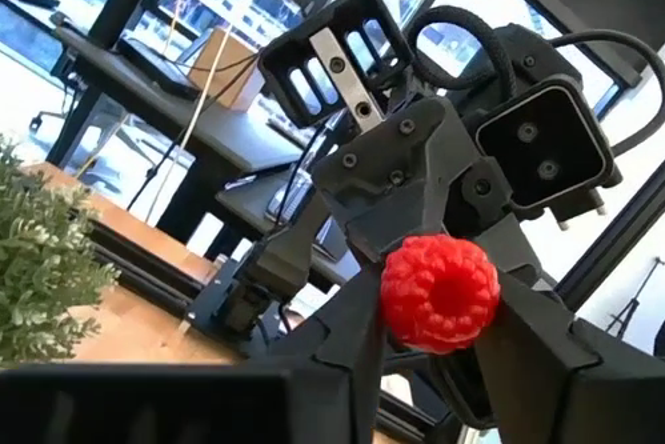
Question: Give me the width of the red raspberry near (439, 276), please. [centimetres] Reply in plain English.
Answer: It's about 2.4 centimetres across.

